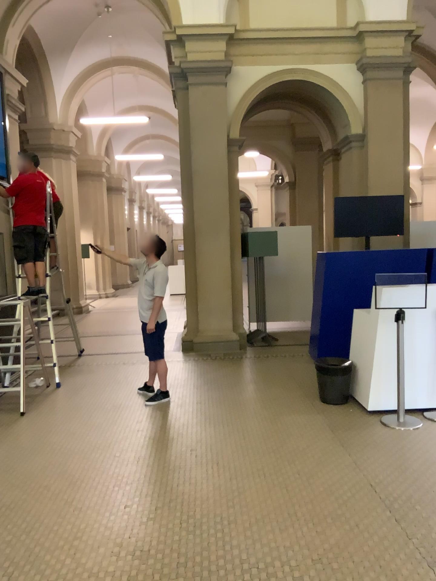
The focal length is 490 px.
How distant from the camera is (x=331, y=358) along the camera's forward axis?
190 inches

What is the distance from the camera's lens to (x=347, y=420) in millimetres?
4309

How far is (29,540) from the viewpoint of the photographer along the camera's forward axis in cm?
268

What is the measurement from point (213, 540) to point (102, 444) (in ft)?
5.27

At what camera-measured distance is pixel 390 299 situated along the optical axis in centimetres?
440

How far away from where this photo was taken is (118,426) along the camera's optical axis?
4.31 m

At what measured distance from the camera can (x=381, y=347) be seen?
14.0 ft

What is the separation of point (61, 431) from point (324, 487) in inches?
91.9

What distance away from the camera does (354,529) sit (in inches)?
105

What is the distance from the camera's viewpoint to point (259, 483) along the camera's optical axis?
10.5ft

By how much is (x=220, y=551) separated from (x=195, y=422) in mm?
1865

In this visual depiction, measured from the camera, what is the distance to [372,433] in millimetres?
3990

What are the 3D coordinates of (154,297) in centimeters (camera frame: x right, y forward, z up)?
(-65, 488, -9)

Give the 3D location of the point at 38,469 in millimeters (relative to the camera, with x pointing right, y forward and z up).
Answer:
(-1305, 3518, -1311)

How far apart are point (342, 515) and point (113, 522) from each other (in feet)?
4.34

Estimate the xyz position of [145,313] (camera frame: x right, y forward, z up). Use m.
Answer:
(-0.75, 4.95, -0.25)

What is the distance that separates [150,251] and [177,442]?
1.89 m
